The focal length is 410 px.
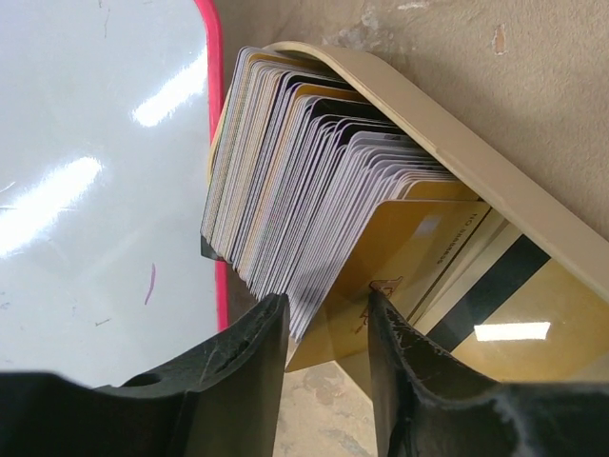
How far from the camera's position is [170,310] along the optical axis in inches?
9.46

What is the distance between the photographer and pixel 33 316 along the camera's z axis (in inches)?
9.51

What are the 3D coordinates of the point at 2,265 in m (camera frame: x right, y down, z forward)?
(-0.152, 0.019, 0.223)

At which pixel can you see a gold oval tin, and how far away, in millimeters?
[530,205], 112 millimeters

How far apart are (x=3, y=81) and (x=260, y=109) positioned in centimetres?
11.3

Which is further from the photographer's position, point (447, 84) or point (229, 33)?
point (229, 33)

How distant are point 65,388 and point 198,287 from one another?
0.198 meters

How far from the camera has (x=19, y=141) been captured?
190 mm

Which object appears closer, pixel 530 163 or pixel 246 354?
pixel 246 354

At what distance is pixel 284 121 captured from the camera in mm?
134

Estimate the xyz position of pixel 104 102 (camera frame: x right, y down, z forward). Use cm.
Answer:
(-8.3, -5.3, 18.1)

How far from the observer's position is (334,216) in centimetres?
12.8

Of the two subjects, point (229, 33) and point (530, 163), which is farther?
point (229, 33)

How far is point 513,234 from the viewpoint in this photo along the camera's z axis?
141 millimetres

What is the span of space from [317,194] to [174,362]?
0.066 m

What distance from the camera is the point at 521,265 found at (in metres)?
0.142

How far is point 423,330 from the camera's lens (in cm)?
18.0

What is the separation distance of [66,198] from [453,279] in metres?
0.181
